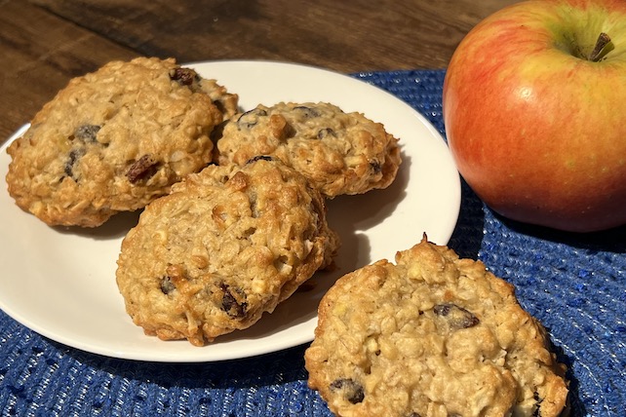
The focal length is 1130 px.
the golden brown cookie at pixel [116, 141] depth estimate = 13.4 inches
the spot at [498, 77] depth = 13.5 inches
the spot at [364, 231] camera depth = 13.7 inches
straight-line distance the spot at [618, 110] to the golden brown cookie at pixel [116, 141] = 5.9 inches
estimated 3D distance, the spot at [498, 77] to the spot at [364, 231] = 2.5 inches
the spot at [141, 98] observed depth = 13.7 inches
